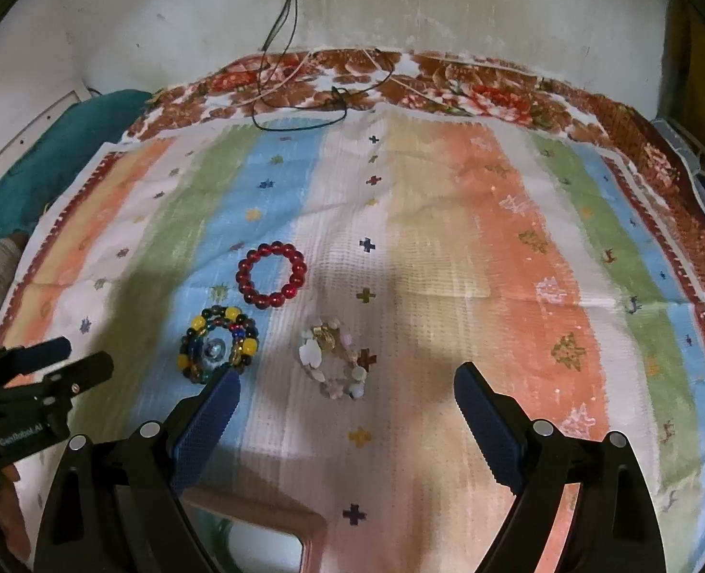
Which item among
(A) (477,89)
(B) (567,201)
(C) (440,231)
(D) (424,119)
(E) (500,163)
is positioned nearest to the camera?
(C) (440,231)

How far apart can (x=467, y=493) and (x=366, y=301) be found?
0.574 feet

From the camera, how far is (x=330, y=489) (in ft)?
0.542

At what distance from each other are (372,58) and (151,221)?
0.631 m

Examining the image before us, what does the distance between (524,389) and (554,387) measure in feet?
0.108

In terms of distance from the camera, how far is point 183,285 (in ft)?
0.903

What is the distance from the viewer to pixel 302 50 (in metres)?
0.618

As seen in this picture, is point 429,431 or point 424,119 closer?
point 429,431

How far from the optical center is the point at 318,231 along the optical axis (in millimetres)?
299

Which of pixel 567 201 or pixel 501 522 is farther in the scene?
pixel 567 201

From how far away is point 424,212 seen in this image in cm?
31.8

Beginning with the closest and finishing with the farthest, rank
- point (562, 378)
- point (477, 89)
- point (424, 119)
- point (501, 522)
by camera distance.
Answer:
point (501, 522)
point (562, 378)
point (424, 119)
point (477, 89)

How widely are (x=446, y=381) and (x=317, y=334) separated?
10.8 cm

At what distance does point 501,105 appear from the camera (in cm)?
51.1

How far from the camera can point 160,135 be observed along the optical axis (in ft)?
1.729

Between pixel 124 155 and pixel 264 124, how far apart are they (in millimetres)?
388

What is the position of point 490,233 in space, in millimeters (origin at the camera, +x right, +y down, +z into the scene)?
(152, -59, 298)

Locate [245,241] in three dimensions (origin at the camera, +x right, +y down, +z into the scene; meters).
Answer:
(-0.116, -0.049, 0.305)

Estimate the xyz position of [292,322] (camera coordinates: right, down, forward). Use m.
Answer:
(-0.051, 0.030, 0.245)

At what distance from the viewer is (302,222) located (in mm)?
311

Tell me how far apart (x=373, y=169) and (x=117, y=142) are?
738 mm

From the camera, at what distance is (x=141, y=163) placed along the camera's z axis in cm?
45.8

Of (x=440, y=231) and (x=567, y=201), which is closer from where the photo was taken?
(x=440, y=231)
